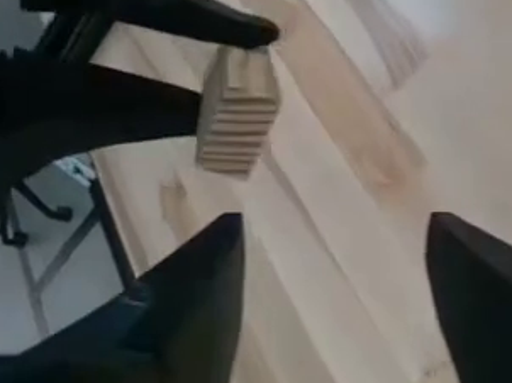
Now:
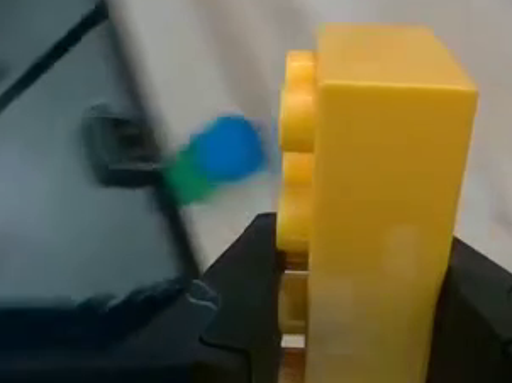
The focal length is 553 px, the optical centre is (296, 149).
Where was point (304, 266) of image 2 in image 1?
moved
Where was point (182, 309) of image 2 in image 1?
on the gripper
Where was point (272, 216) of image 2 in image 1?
on the gripper
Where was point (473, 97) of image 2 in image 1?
moved
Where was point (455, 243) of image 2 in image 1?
on the gripper
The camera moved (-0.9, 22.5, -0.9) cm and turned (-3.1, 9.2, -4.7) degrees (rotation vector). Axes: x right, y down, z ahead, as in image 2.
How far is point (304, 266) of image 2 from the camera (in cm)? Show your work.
Match in image 1: it moved, so can't triangulate
Depth: about 8.4 cm
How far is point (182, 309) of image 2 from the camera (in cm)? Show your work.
Match in image 1: it moves with the camera, so can't triangulate
Depth: about 6.8 cm
